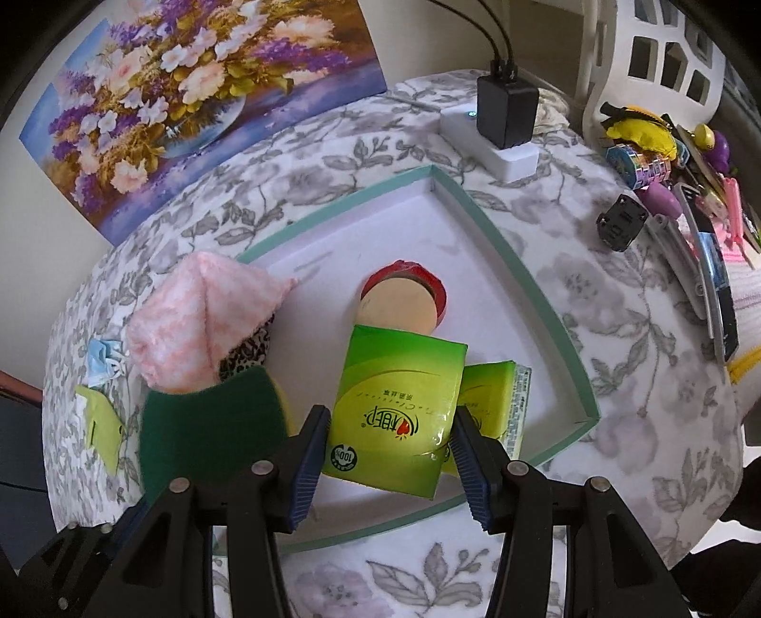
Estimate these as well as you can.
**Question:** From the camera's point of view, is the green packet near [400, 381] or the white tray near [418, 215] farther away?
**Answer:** I'd go with the white tray.

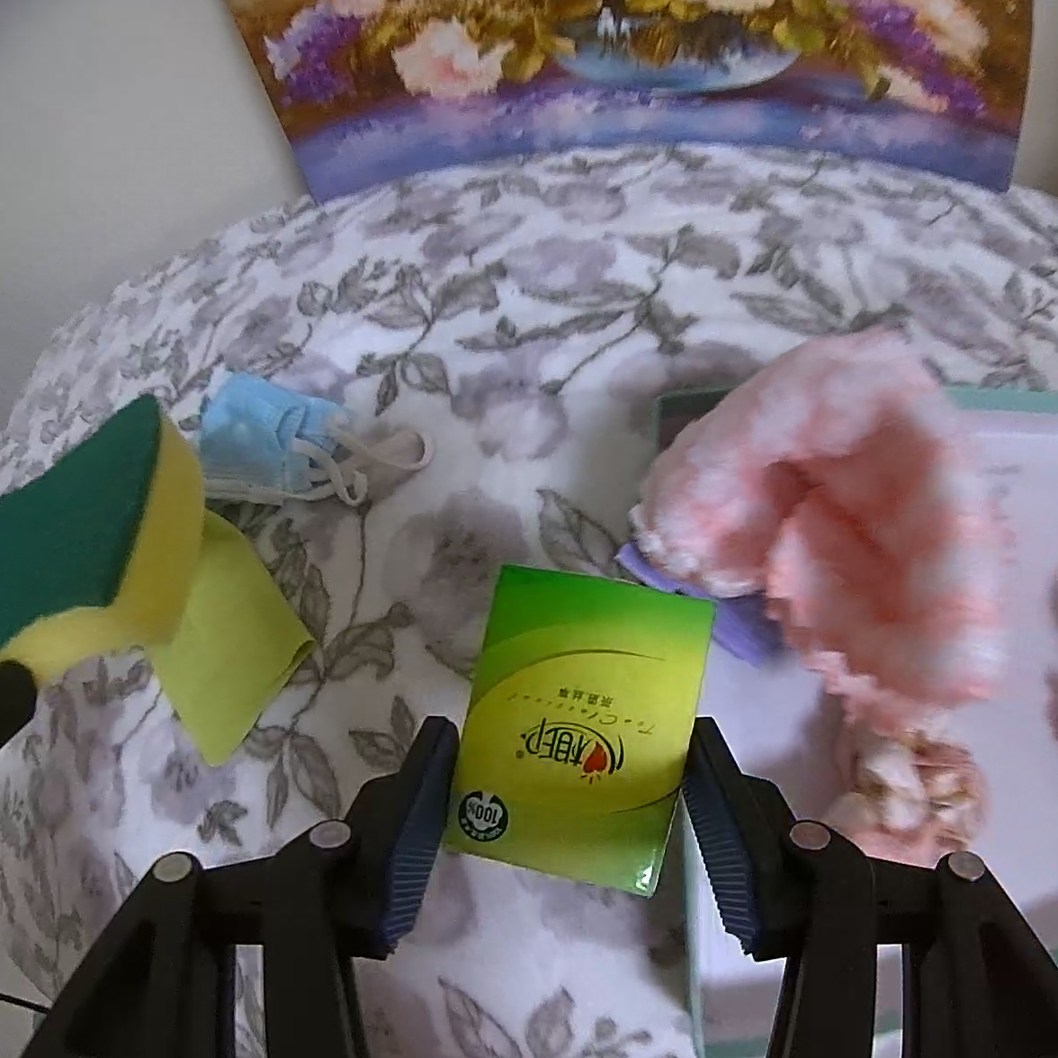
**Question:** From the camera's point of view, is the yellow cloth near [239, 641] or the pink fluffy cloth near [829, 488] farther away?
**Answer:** I'd go with the yellow cloth.

